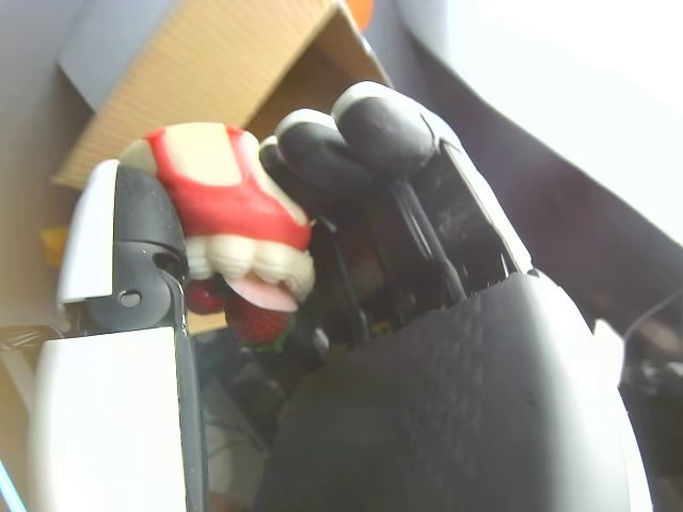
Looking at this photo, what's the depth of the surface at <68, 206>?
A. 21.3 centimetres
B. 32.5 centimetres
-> B
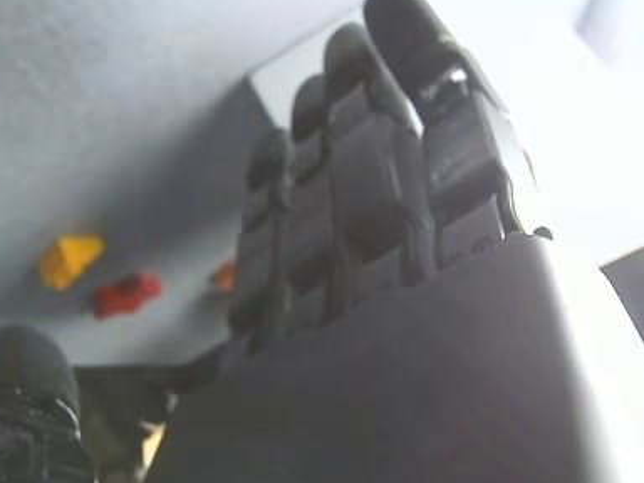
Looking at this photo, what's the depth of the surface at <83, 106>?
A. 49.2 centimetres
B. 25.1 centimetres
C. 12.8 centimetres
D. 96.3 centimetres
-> B
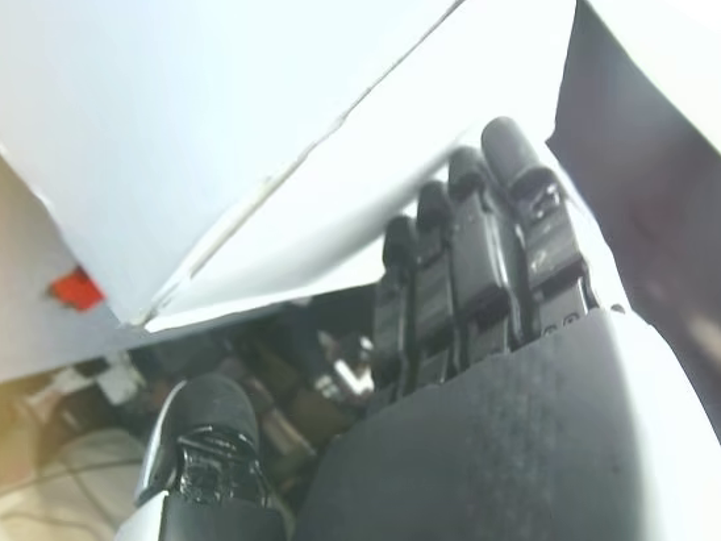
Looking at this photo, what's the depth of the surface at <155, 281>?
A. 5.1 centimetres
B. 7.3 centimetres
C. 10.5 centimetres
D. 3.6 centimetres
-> C
